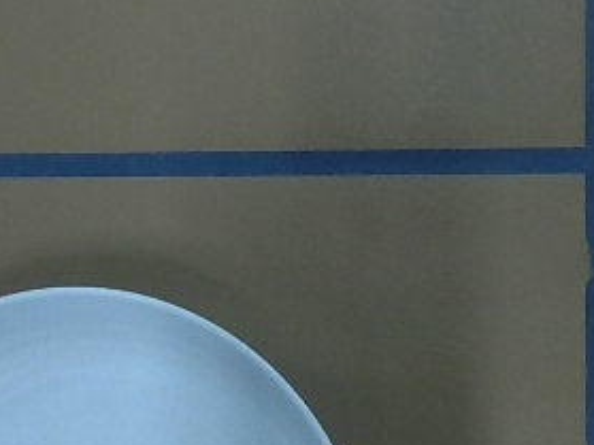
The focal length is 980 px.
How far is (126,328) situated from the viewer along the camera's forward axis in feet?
1.277

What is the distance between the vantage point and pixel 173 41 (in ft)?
1.343

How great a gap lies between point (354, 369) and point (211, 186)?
0.093m

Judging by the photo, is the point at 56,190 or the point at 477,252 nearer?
the point at 477,252

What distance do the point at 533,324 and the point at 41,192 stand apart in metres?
0.208

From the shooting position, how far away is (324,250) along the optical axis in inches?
15.33

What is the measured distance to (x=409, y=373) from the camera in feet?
1.241

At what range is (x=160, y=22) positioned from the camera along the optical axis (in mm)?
411

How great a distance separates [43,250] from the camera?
41.7 centimetres

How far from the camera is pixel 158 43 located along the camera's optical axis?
16.17 inches

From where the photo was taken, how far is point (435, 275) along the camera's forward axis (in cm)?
37.8

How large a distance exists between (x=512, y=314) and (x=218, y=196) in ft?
0.413

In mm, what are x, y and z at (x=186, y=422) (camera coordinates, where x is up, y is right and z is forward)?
(-79, -43, 393)

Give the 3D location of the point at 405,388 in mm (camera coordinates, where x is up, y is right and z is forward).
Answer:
(-64, 42, 378)

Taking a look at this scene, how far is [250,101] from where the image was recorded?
400mm

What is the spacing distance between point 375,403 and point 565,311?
3.18 inches

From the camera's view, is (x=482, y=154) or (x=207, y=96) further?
(x=207, y=96)

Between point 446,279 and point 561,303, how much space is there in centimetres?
4.4

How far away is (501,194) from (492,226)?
13 mm

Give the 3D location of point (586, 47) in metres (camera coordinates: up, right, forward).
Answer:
(0.067, 0.111, 0.371)
